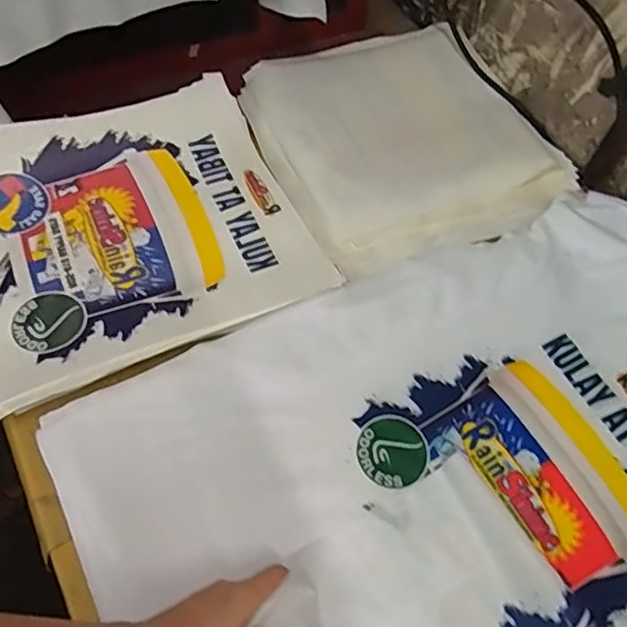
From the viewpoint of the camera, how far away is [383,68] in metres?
0.817

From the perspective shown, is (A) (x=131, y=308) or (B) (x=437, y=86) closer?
(A) (x=131, y=308)

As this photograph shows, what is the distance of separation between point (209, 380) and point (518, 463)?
31.4cm

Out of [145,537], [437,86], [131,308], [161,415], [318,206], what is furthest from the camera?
[437,86]

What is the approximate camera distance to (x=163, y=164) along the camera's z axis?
0.698 metres

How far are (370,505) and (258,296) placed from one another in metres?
0.244

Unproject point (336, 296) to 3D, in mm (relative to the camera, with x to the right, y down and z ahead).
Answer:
(26, -18, 622)

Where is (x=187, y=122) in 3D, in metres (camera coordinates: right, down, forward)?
(-0.159, -0.240, 0.715)

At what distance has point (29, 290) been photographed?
59.8cm

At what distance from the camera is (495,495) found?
1.703 feet

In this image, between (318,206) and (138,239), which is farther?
(318,206)

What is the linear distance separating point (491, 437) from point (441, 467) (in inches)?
2.56

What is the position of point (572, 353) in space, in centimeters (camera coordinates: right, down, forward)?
(28.2, 4.3, 61.7)

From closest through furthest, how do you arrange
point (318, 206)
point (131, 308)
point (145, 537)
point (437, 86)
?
point (145, 537) → point (131, 308) → point (318, 206) → point (437, 86)

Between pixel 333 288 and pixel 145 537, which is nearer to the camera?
pixel 145 537

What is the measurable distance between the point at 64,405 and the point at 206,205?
0.278 metres

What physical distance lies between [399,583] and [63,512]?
0.299 m

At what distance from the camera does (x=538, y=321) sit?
0.628 m

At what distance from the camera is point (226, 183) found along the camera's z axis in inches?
27.58

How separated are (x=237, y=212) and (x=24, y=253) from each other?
239 mm

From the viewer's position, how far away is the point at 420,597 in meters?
0.476

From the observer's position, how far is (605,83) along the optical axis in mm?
720

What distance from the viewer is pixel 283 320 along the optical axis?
601mm
